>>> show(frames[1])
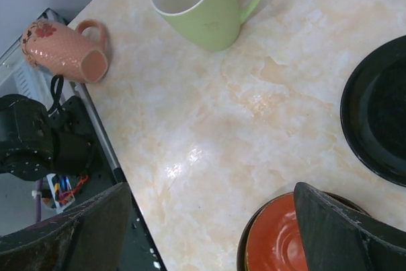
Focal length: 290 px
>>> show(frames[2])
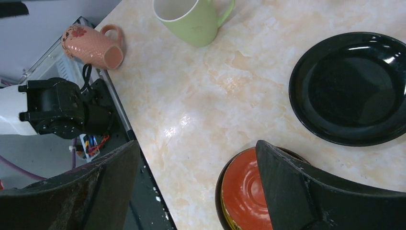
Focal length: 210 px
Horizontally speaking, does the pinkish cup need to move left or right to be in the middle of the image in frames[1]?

right

